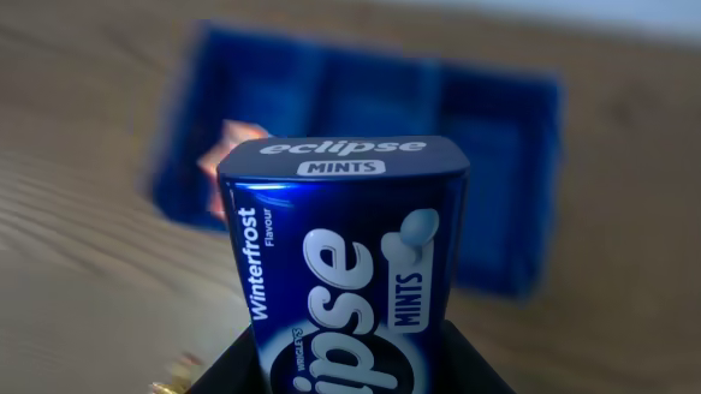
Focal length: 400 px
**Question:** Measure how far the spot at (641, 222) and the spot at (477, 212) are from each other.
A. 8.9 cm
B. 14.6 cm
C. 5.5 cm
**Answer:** B

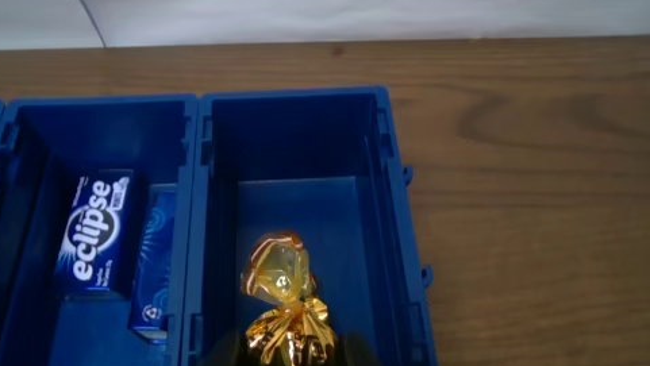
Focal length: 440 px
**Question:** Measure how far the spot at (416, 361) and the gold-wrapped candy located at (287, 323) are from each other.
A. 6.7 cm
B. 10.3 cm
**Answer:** B

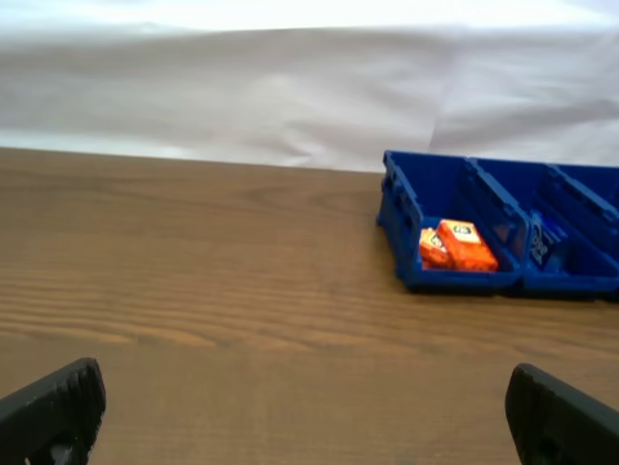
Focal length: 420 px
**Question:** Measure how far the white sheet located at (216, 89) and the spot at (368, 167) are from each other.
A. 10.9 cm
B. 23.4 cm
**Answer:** B

